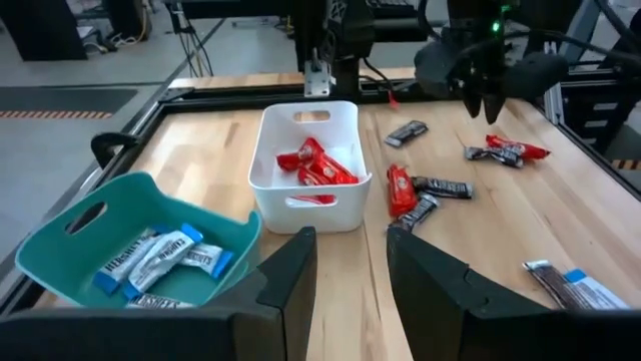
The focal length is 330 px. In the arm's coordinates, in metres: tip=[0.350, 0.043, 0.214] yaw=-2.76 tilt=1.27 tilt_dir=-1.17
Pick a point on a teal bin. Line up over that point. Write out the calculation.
Teal bin: at (61, 257)
Where the gripper would land: below the image
Error right in the image ~ -0.284 m
Error up in the image ~ 0.135 m
Image right, in the arm's axes = (cos(yaw), sin(yaw)) = (cos(-2.76), sin(-2.76)) = (-0.928, -0.372)
Image up, in the arm's axes = (-sin(yaw), cos(yaw)) = (0.372, -0.928)
Move = error right * image right + error up * image up = -0.284 * (-0.928, -0.372) + 0.135 * (0.372, -0.928) = (0.314, -0.020) m
Target = tip + move = (0.350, 0.043) + (0.314, -0.020) = (0.664, 0.023) m
Distance to move = sqrt(0.314**2 + (-0.020)**2) = 0.315 m
Lined up to begin with (within 0.02 m)? 0.315 >= 0.02, so no
